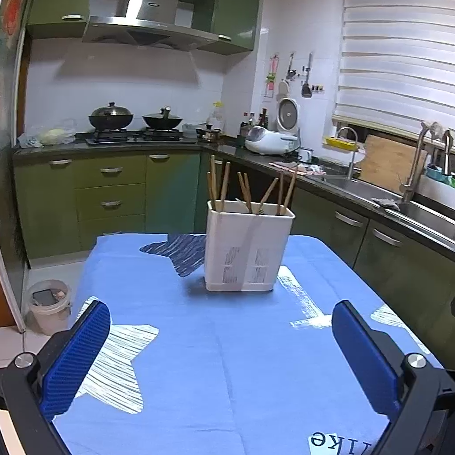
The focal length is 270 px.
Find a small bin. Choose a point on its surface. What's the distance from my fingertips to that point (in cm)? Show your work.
Where the fingertips would meet: pixel (219, 299), depth ≈ 13.1 cm
Small bin: pixel (245, 245), depth ≈ 45.8 cm
Ahead = object depth − fingertip depth = 45.8 − 13.1 = 32.7 cm
Right of the fingertips ≈ 4.3 cm
Down from the fingertips ≈ -0.7 cm
Distance = √(ahead² + right² + down²) = √(32.7² + 4.3² + (-0.7)²) = 33.0 cm
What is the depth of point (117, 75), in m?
1.789
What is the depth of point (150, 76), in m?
1.939
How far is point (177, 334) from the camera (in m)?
0.385
